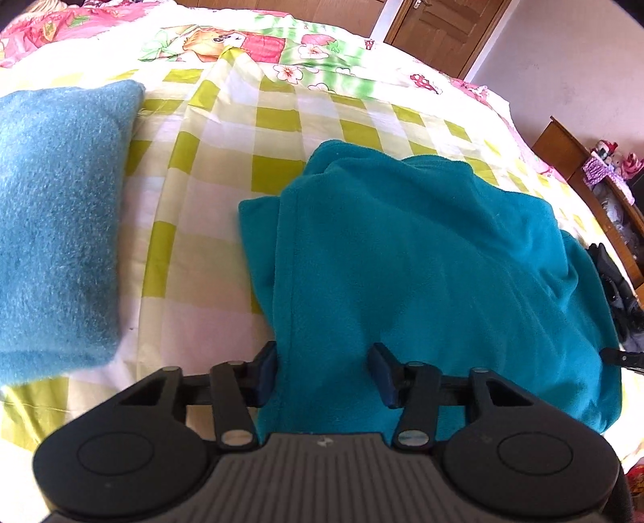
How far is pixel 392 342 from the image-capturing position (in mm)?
148

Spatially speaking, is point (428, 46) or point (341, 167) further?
point (428, 46)

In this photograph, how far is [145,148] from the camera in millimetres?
228

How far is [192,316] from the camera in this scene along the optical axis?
16.4 cm

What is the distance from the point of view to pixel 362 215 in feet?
0.564

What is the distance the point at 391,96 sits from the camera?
0.462 meters

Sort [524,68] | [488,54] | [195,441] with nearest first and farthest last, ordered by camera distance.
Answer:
[195,441]
[524,68]
[488,54]

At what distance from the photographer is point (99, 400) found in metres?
0.124

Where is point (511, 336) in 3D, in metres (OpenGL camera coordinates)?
(0.122, -0.037, -0.165)

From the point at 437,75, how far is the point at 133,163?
2.928 ft

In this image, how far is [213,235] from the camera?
20.0 centimetres

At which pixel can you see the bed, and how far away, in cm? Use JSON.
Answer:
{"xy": [193, 282], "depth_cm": 17.5}

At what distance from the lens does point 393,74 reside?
20.16 inches

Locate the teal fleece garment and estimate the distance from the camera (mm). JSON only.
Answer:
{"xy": [423, 262], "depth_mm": 171}

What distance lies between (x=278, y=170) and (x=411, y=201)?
135 mm

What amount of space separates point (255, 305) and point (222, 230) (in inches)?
2.50

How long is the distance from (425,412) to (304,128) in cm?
33.6

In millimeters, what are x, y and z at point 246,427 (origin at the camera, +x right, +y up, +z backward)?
(-18, -35, -64)

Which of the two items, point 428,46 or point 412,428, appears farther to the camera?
point 428,46
